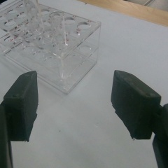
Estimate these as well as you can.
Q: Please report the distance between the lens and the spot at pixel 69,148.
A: 17.3cm
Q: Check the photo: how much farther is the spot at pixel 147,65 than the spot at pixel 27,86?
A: 17.5cm
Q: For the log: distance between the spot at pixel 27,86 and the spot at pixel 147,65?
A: 22.0cm
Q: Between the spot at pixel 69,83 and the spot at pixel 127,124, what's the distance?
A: 14.2cm
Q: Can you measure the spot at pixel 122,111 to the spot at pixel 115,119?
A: 10.9cm
